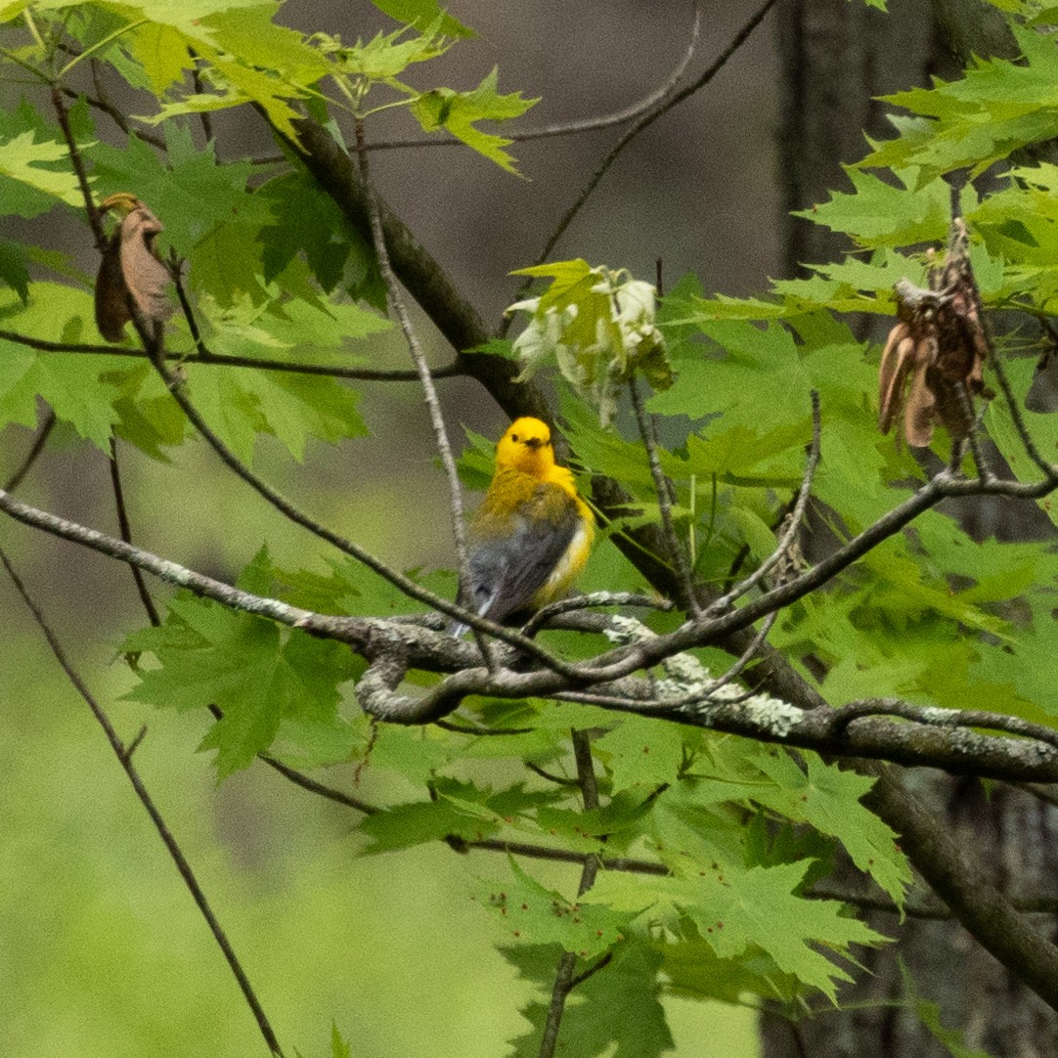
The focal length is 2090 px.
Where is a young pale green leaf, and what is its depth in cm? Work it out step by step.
Position in the image: (751, 916)
Edge pixels: (601, 878), (880, 942)
Span in the image = √((880 - 601)² + (942 - 878)²) = 286 px
Real span ≈ 16.6 cm
Distance = focal length · real span / span in the image = 2090 · 16.6 / 286 = 121.3 cm
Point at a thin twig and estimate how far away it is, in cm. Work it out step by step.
Position in the image: (419, 365)
Edge pixels: (356, 124), (491, 666)
Span in the image = √((491 - 356)² + (666 - 124)²) = 559 px
Real span ≈ 27.1 cm
Distance = focal length · real span / span in the image = 2090 · 27.1 / 559 = 101.3 cm
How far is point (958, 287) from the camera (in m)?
0.896
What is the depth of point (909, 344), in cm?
90.7
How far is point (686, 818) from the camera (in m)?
1.324
